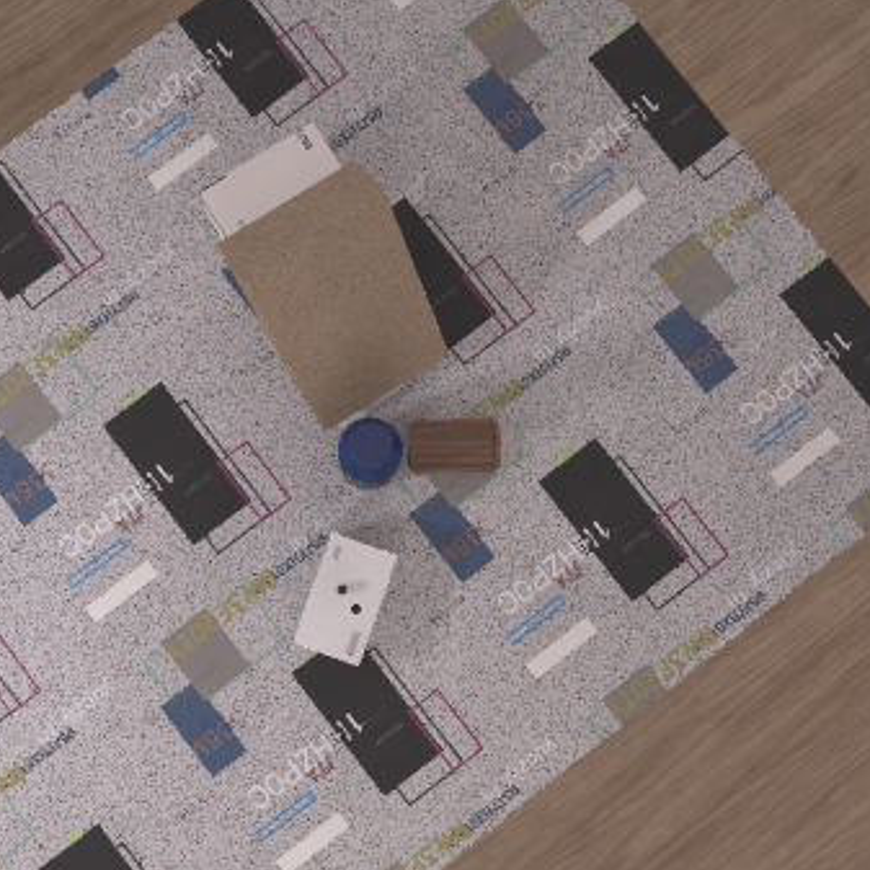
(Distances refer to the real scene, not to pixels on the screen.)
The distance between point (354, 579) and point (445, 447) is 13 cm.
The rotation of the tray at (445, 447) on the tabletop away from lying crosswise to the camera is 2 degrees.
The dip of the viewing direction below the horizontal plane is 83 degrees.
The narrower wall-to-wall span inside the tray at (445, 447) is 3 cm.
